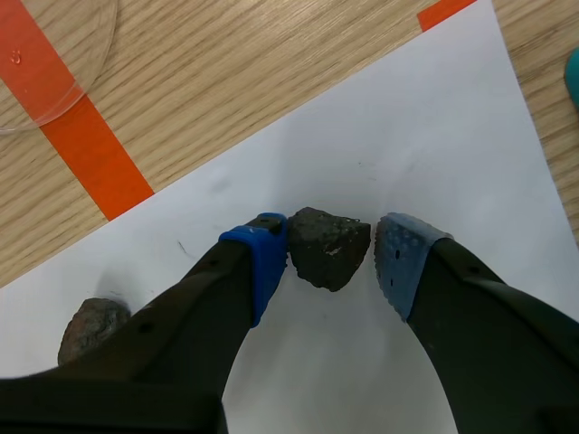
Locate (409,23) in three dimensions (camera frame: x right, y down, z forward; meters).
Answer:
(0.033, -0.057, 0.100)

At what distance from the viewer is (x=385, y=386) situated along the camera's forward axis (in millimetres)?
138

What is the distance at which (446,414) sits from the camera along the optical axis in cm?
14.2

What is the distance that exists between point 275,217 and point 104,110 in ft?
0.21

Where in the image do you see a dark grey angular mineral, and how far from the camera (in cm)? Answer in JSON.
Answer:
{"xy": [327, 246], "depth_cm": 11.7}

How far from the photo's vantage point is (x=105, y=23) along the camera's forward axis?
0.10 meters

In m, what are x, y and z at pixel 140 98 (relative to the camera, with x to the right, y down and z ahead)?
(-0.047, -0.039, 0.108)

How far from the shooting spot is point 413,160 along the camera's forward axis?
11.1 cm

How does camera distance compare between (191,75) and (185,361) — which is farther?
(191,75)

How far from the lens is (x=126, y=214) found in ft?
0.39

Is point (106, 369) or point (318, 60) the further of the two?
point (318, 60)

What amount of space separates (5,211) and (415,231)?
13.7cm

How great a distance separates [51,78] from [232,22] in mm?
58

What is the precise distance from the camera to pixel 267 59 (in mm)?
104

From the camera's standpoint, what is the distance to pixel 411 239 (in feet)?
0.36

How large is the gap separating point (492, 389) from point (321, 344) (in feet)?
0.21

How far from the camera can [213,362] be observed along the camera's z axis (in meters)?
0.09

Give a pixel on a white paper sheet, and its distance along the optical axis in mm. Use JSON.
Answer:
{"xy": [435, 136], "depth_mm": 109}

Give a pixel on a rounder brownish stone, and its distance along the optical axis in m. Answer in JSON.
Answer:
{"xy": [93, 326], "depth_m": 0.118}

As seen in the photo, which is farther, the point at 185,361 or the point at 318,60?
the point at 318,60
